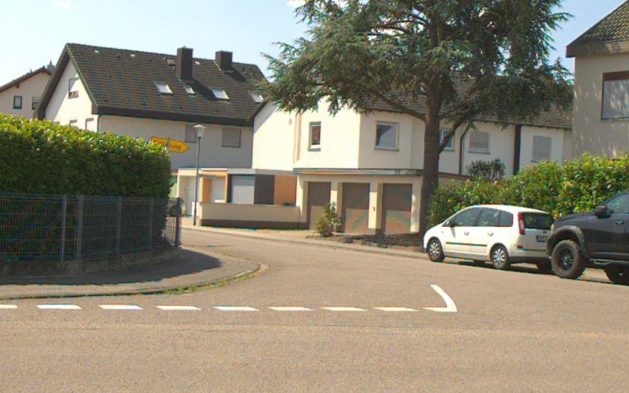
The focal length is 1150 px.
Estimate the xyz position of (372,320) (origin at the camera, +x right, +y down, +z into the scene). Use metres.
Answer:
(0.66, 1.37, 13.40)

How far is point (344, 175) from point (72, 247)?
3093 centimetres

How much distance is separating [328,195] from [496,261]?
22624mm

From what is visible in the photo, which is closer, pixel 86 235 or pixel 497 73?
pixel 86 235

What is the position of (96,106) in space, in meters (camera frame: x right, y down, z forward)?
(-14.01, -5.50, 73.78)

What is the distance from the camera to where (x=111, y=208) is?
70.9 feet

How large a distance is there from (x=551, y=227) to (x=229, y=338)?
17051 mm

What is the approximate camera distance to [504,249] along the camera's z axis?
29578 mm

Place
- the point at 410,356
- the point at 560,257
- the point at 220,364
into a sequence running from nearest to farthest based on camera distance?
1. the point at 220,364
2. the point at 410,356
3. the point at 560,257

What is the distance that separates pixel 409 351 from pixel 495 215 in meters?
20.4

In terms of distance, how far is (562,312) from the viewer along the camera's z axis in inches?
625

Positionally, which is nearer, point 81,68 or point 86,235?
point 86,235

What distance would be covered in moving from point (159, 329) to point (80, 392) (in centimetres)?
390

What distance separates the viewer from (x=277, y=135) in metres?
66.9

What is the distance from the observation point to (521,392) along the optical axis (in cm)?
891

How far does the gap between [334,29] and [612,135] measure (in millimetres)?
9848

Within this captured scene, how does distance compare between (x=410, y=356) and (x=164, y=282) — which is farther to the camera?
(x=164, y=282)

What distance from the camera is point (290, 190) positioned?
5810 centimetres

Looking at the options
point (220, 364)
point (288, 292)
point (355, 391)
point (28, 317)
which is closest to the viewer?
point (355, 391)

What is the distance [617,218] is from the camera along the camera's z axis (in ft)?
83.6

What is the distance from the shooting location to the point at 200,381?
8553 millimetres

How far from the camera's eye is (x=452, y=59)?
1476 inches

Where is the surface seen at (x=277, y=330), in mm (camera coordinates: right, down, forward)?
(-394, 1354, 12227)
